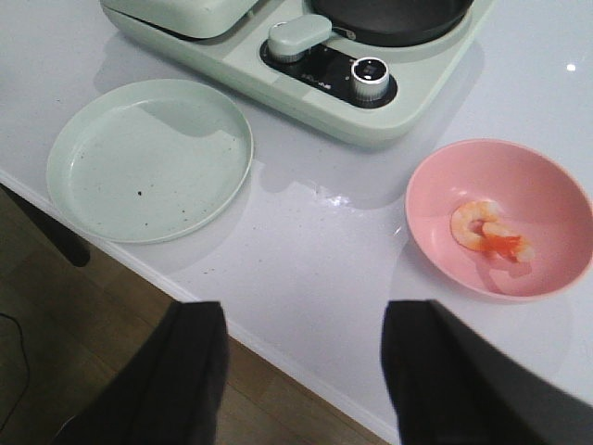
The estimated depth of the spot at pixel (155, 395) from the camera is 0.079 m.
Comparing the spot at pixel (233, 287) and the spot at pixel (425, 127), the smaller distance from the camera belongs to the spot at pixel (233, 287).
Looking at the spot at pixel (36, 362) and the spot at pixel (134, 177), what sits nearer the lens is the spot at pixel (134, 177).
